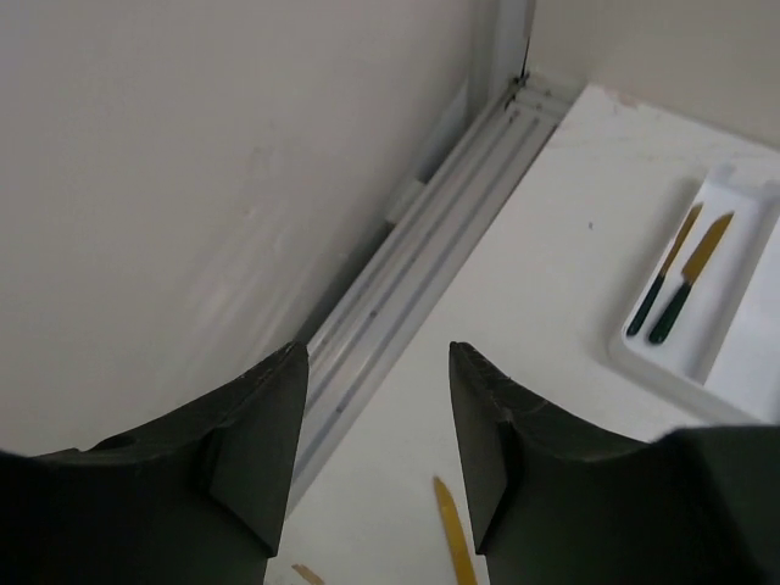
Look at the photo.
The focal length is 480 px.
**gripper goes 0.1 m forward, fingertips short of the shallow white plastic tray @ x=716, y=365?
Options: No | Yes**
Yes

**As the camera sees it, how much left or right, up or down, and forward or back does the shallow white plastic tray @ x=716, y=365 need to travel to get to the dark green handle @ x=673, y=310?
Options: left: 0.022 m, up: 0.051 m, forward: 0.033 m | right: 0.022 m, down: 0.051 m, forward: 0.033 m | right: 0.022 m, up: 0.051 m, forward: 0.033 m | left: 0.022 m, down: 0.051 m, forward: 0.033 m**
left: 0.022 m, up: 0.051 m, forward: 0.033 m

